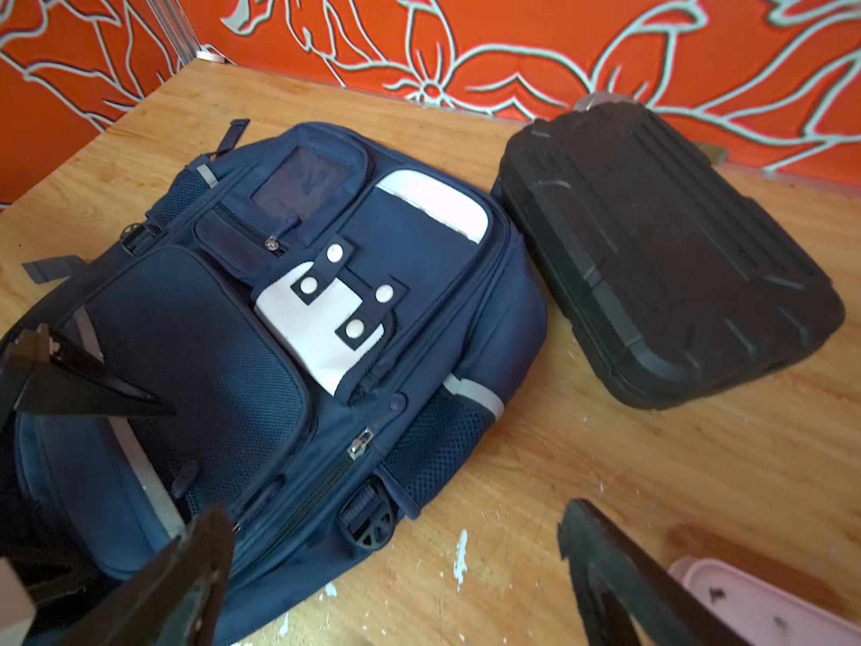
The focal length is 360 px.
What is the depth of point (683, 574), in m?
0.202
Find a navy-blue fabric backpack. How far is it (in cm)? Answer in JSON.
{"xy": [319, 297], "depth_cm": 28.7}
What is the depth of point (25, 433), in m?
0.256
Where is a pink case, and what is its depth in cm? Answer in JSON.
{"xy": [767, 615], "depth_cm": 18.3}
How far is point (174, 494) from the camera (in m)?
0.227
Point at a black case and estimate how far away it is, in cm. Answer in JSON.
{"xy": [696, 301], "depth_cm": 22.8}
